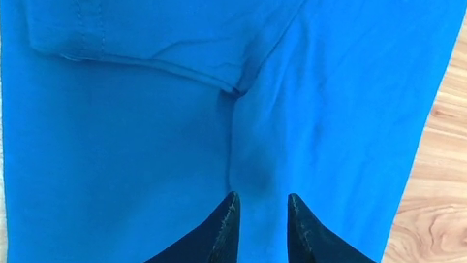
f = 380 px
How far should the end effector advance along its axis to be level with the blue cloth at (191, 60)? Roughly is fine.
4 centimeters.
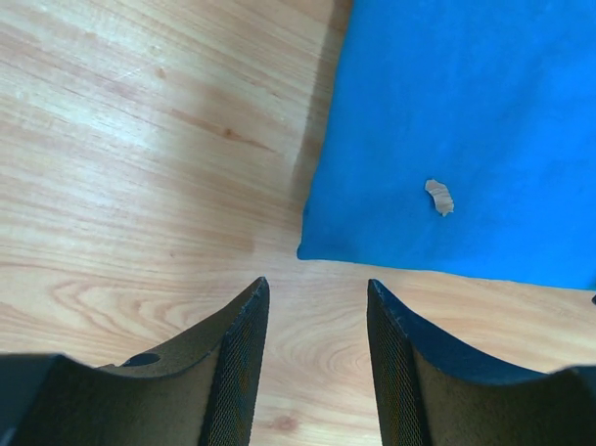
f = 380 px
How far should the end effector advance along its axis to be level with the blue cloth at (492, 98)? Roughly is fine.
6 centimeters.
